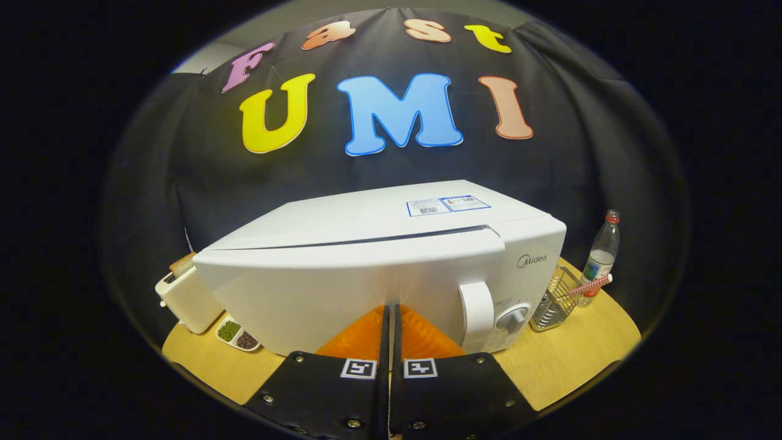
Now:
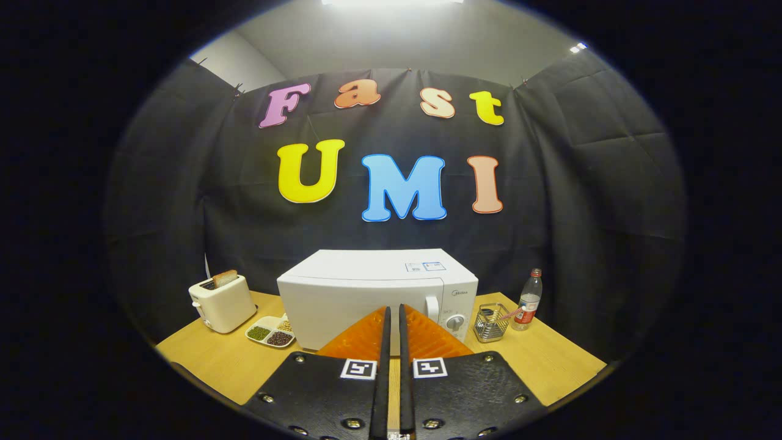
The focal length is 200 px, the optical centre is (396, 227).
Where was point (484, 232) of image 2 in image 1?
[515, 164]
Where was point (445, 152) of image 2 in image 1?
[447, 71]
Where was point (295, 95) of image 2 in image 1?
[259, 54]
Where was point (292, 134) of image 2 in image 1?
[255, 87]
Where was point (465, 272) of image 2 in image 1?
[532, 212]
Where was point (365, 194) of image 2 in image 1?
[346, 123]
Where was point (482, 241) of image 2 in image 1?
[514, 177]
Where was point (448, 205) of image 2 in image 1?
[464, 128]
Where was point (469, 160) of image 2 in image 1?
[481, 79]
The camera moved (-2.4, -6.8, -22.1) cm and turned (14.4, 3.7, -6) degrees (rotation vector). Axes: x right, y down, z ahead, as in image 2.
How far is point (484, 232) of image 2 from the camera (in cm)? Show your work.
Same point in image 1: (515, 164)
Lens distortion: too large to triangulate
Estimated depth ≈ 80.7 cm
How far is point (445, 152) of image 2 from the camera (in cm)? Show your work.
Same point in image 1: (447, 71)
Lens distortion: too large to triangulate
Estimated depth ≈ 79.3 cm
